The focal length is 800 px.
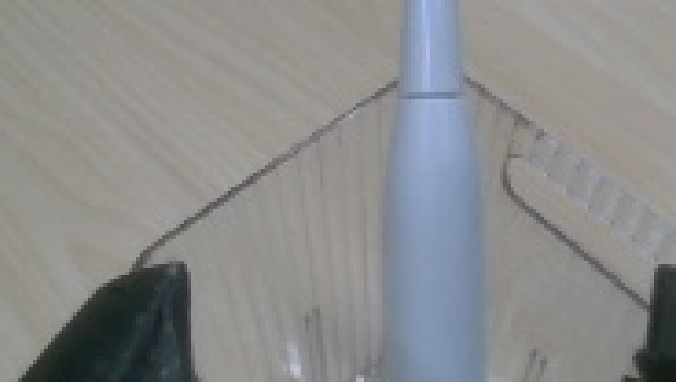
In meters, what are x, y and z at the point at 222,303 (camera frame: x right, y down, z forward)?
(-0.029, 0.028, 0.196)

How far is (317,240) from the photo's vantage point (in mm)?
210

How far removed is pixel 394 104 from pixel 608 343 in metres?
0.078

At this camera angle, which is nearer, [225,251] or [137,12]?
[225,251]

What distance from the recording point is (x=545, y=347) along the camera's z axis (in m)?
0.214

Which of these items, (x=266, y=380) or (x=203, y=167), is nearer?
(x=266, y=380)

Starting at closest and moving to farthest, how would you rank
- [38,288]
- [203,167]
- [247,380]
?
[247,380], [38,288], [203,167]

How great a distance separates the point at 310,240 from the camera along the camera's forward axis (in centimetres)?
20.8

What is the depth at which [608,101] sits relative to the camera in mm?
370

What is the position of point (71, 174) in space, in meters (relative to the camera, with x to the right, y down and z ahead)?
(-0.111, -0.006, 0.336)

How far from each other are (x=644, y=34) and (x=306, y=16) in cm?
16.9

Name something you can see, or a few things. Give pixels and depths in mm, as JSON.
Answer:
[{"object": "toothbrush", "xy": [431, 303], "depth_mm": 172}]

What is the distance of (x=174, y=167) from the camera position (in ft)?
1.112

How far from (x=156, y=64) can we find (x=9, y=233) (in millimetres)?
114

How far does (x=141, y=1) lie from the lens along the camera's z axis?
0.419 meters

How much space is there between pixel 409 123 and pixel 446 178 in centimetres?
1.6

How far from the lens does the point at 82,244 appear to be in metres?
0.309

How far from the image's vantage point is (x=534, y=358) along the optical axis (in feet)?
0.724
